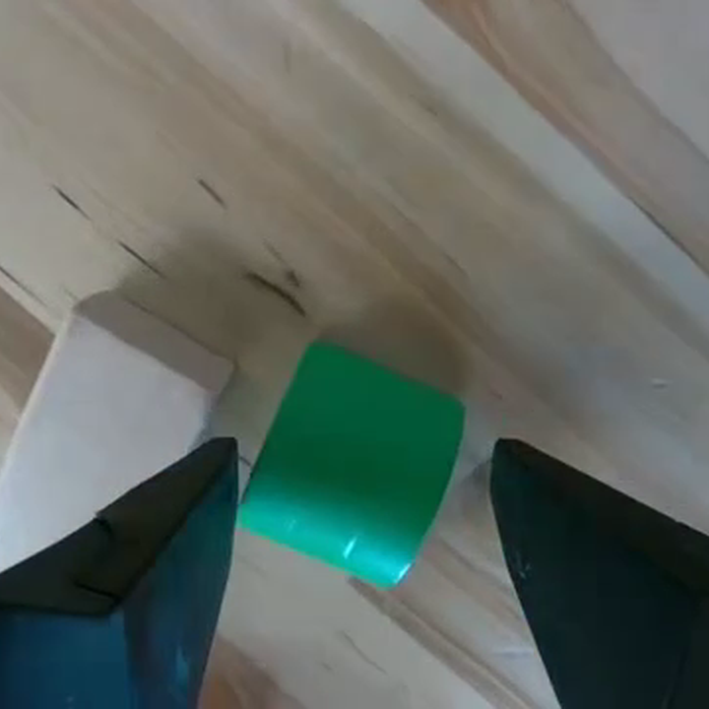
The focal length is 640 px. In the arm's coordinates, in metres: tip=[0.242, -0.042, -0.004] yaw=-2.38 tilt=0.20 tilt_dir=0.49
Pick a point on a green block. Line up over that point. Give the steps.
Green block: at (349, 467)
Where the gripper would land: (376, 471)
Gap right in the image ≈ -0.004 m
Gap up in the image ≈ 0.005 m
Image right, in the arm's axes = (cos(yaw), sin(yaw)) = (cos(-2.38), sin(-2.38)) = (-0.724, -0.690)
Image up, in the arm's axes = (-sin(yaw), cos(yaw)) = (0.690, -0.724)
Move = gap right · image right + gap up · image up = -0.004 · (-0.724, -0.690) + 0.005 · (0.690, -0.724) = (0.006, -0.001) m
Target = tip + move = (0.242, -0.042) + (0.006, -0.001) = (0.248, -0.043) m
Length of the move = √(0.006² + (-0.001)²) = 0.006 m
Lined up before the move (within 0.02 m)? 0.006 < 0.02, so yes
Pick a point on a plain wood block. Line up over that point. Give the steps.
Plain wood block: at (85, 444)
Where the gripper would land: (376, 471)
Gap right in the image ≈ -0.054 m
Gap up in the image ≈ 0.002 m
Image right, in the arm's axes = (cos(yaw), sin(yaw)) = (cos(-2.38), sin(-2.38)) = (-0.724, -0.690)
Image up, in the arm's axes = (-sin(yaw), cos(yaw)) = (0.690, -0.724)
Move = gap right · image right + gap up · image up = -0.054 · (-0.724, -0.690) + 0.002 · (0.690, -0.724) = (0.040, 0.036) m
Target = tip + move = (0.242, -0.042) + (0.040, 0.036) = (0.282, -0.006) m
Length of the move = √(0.040² + 0.036²) = 0.054 m
Lined up before the move (within 0.02 m)? 0.054 ≥ 0.02, so no
